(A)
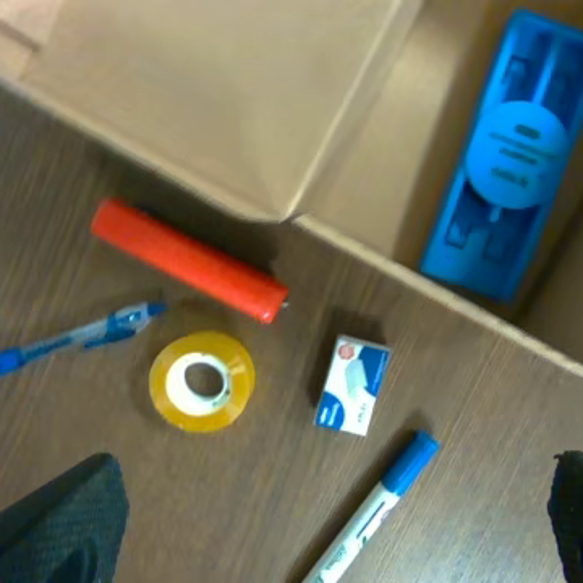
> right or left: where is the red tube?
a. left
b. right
a.
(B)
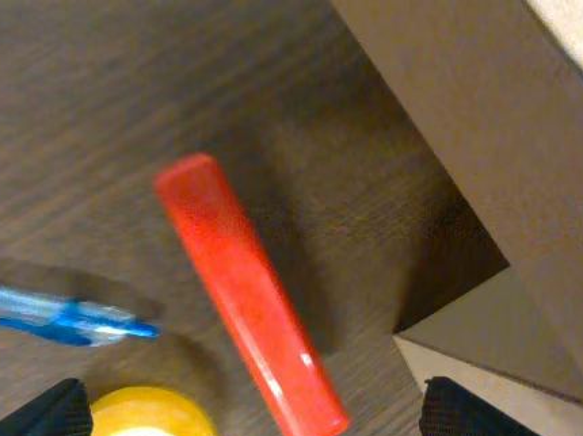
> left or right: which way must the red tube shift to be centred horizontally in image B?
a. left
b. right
b.
